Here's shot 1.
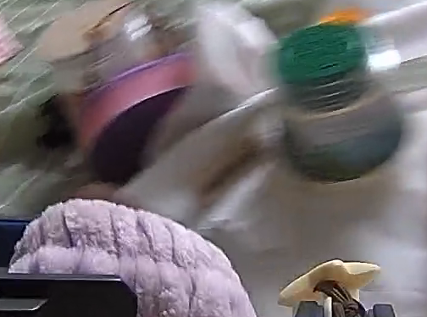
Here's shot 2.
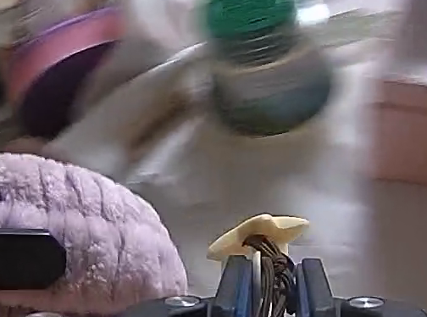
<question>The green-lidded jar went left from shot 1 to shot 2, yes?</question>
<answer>yes</answer>
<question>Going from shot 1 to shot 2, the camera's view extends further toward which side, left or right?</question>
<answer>right</answer>
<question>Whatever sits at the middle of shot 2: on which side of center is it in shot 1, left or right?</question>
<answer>right</answer>
